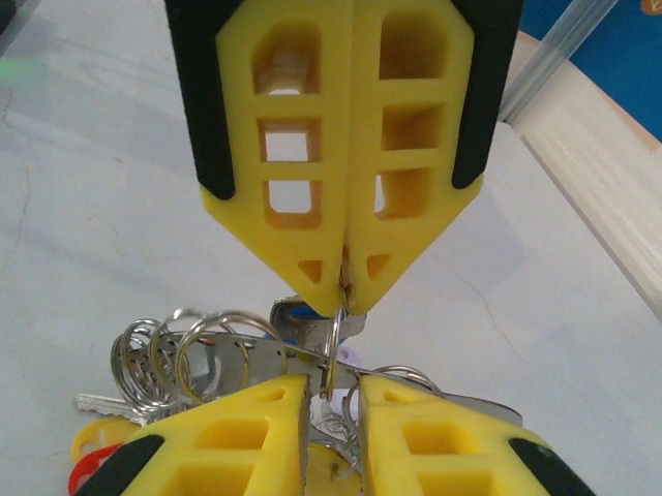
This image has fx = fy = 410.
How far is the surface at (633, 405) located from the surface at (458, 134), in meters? It comes to 0.422 m.
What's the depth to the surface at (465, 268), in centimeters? I'd estimate 39.3 cm.
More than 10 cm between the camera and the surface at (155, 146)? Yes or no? yes
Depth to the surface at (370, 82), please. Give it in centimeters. Somewhere near 6.2 cm.
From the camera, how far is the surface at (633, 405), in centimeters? Close to 36.4 cm.
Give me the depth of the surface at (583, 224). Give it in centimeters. Looks like 58.9 cm.
